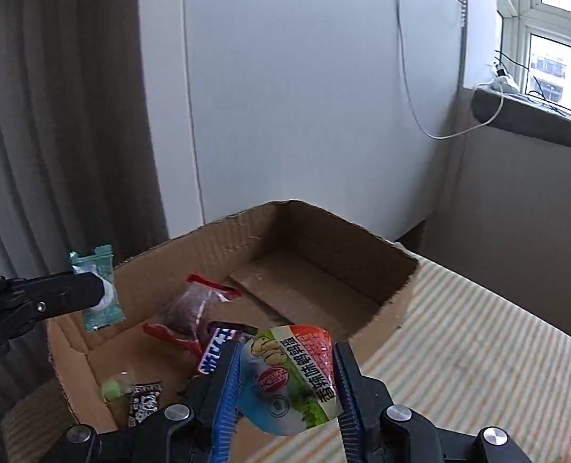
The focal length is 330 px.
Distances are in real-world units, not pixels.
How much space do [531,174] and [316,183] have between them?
49.3cm

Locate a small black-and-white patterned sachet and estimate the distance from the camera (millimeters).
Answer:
(143,400), 185 millimeters

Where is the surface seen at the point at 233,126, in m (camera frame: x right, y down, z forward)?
(-0.046, -0.096, 0.284)

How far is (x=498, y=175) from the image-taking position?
0.60m

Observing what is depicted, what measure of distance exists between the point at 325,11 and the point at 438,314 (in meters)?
0.33

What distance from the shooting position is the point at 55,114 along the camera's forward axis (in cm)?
26.4

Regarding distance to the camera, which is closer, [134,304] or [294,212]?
[134,304]

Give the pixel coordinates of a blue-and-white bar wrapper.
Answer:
(220,349)

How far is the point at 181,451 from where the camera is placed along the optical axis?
0.199 feet

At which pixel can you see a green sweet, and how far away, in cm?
(113, 388), 19.2 cm

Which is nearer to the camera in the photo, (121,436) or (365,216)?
(121,436)

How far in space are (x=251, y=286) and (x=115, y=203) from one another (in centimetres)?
19.4

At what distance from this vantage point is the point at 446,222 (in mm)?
736

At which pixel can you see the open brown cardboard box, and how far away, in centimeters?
[351,256], 29.8 centimeters

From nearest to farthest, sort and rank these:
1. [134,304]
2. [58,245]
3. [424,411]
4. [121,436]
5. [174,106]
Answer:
1. [121,436]
2. [424,411]
3. [174,106]
4. [134,304]
5. [58,245]

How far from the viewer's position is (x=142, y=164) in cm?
25.7

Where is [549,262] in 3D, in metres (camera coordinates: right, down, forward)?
(0.571, 0.048, 0.540)

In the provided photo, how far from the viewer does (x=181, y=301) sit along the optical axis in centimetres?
24.0

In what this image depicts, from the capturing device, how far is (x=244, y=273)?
0.32m

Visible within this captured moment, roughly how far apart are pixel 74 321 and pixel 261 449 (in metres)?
0.17

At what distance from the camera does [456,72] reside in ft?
1.88
